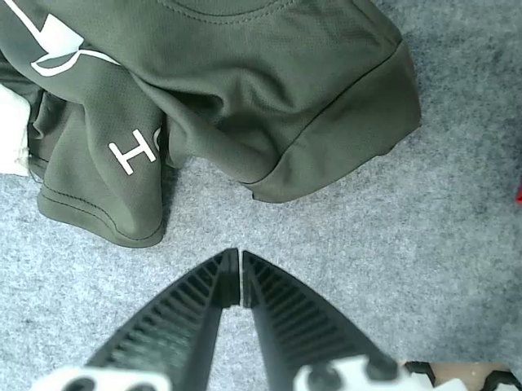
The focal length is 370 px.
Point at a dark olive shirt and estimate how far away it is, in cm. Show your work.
Location: (245, 90)
Edges: (29, 123), (418, 123)
Apparent size = 418 - 29 = 389 px
Real size ~ 21.2 cm
Distance from the camera = focal length * real size / apparent size = 370 * 21.2 / 389 = 20.2 cm
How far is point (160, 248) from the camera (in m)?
0.252
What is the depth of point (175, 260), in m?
0.253
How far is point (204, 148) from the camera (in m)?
0.166
